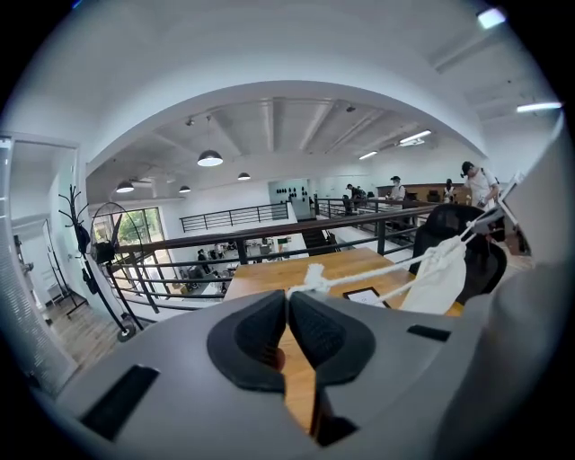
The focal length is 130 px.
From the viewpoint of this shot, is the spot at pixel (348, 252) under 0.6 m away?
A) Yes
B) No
B
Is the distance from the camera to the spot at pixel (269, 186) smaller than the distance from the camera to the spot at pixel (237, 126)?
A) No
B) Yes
A
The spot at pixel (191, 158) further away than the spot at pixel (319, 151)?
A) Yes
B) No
B
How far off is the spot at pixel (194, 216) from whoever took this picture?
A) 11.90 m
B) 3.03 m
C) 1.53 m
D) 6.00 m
D
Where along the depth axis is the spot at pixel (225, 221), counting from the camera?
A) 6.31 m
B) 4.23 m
A
